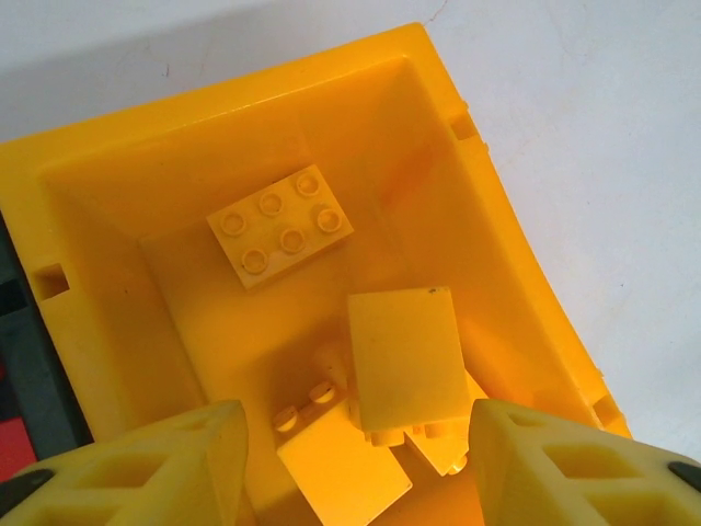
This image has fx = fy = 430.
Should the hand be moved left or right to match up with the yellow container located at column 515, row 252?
right
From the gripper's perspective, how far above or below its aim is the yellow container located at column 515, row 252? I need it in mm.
22 up
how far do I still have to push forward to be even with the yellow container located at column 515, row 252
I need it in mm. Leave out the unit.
41
